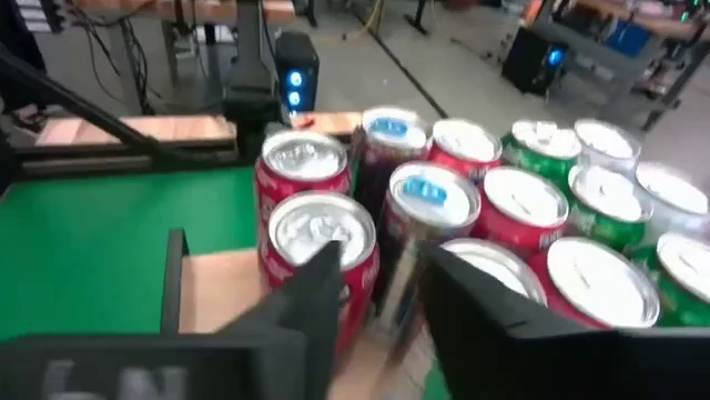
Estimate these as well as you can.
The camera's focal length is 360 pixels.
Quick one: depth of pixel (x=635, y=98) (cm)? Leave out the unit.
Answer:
317.5
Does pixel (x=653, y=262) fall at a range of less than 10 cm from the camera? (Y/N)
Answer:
N
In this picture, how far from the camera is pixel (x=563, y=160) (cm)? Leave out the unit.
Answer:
27.5
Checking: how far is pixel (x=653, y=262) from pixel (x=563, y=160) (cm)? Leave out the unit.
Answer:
9.7
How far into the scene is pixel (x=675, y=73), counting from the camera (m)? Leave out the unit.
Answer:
3.066
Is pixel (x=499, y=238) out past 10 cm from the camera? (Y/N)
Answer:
Y
